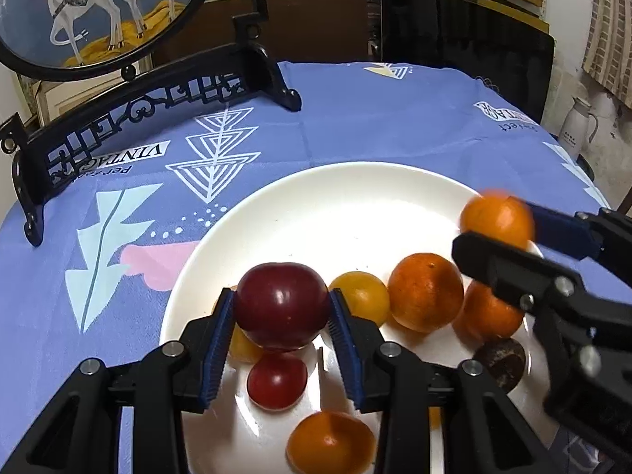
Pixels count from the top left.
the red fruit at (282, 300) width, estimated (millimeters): 37
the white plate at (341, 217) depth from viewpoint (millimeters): 203
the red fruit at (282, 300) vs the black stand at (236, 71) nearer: red fruit
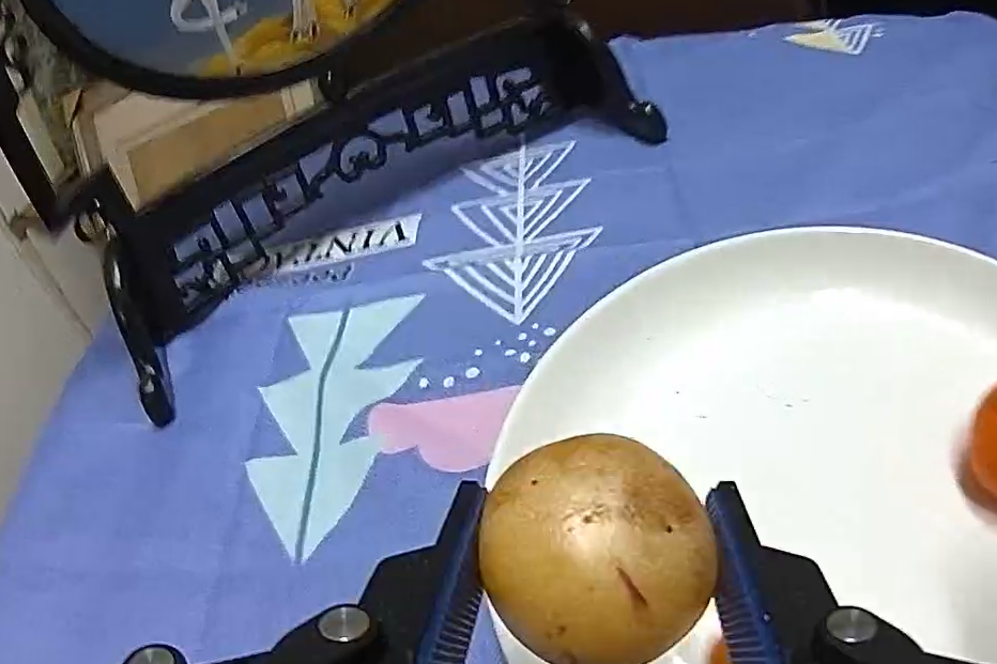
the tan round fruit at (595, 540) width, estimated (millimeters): 37
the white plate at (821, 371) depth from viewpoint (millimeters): 260
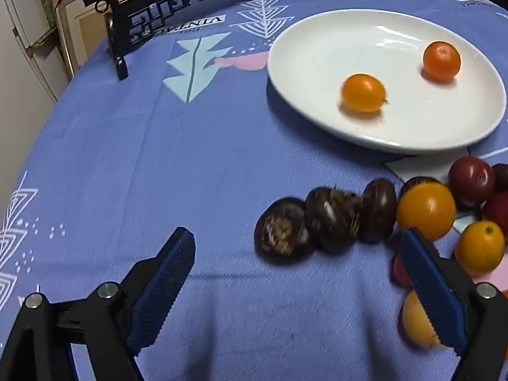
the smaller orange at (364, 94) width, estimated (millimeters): 38
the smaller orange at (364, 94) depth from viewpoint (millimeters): 232
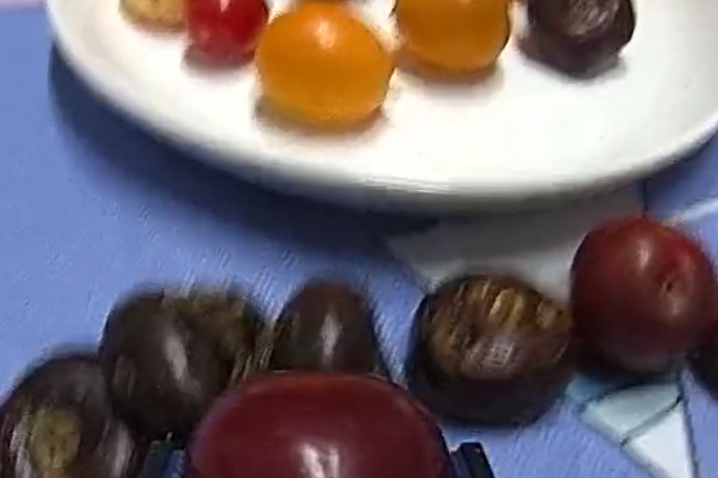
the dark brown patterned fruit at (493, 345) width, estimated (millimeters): 38
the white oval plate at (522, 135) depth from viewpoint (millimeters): 239
